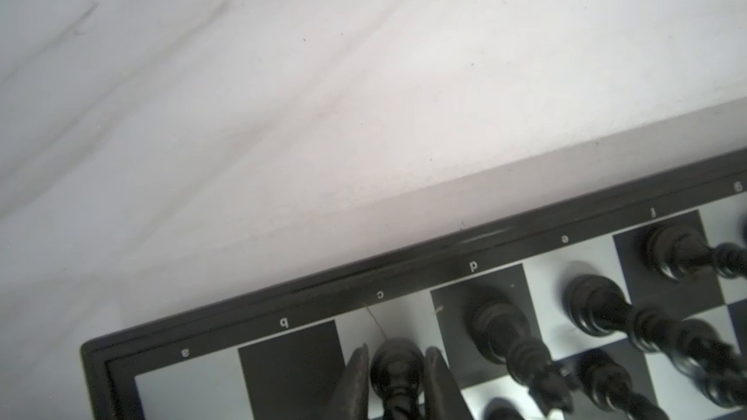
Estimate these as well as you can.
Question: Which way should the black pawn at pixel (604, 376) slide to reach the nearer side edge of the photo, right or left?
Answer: right

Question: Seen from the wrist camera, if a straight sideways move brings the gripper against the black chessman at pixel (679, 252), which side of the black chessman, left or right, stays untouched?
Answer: right

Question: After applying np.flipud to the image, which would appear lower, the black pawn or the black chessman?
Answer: the black chessman

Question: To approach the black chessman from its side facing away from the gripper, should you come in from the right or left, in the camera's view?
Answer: right

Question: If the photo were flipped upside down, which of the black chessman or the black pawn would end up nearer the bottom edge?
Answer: the black chessman

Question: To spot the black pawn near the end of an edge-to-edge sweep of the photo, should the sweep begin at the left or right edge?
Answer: left

